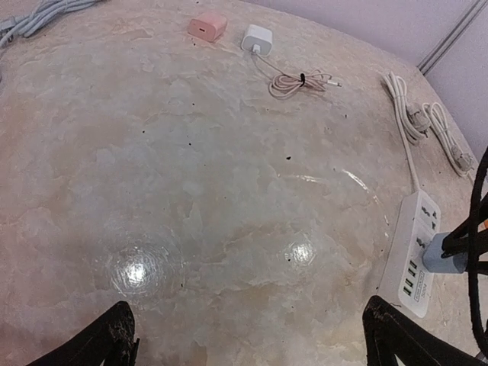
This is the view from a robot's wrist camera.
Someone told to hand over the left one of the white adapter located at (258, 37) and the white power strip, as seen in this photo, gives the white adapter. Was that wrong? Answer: no
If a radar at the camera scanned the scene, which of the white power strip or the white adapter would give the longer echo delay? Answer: the white adapter
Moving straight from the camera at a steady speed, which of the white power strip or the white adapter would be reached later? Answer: the white adapter
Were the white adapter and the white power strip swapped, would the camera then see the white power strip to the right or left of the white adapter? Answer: left
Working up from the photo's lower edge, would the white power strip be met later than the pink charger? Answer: no
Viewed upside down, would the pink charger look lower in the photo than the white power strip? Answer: yes
